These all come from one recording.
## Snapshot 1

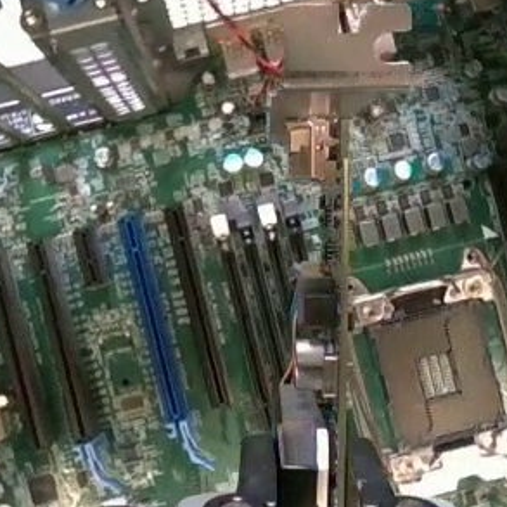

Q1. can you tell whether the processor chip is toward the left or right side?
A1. right

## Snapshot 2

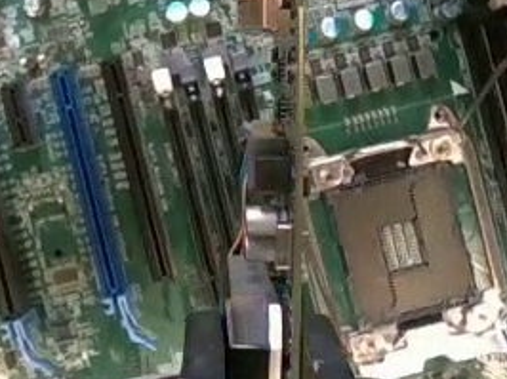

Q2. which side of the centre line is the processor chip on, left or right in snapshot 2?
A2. right

